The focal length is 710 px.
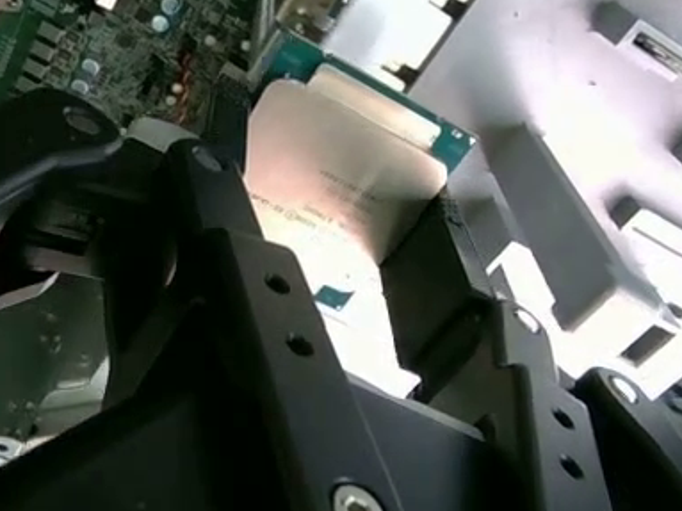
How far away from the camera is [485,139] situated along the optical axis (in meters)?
0.39

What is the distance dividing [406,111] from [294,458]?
0.10 metres

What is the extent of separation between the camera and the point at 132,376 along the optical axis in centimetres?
9.7

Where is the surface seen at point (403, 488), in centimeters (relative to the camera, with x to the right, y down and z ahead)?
(0.7, 2.6, 8.0)

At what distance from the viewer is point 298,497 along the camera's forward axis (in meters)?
0.06

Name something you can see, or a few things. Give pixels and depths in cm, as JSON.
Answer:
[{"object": "cpu", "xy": [342, 164], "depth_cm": 14.4}]

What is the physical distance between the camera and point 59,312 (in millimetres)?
351

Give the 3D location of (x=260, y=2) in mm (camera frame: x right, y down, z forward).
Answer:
(-33, -105, 287)

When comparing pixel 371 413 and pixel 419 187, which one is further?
pixel 419 187

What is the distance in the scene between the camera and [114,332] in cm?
10.4

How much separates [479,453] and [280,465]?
1.40 inches

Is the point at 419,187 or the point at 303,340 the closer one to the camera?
the point at 303,340

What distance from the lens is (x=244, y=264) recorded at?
88 millimetres

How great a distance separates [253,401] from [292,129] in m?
0.08

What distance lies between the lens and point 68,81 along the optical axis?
0.33 meters

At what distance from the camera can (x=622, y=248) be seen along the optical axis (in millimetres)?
432
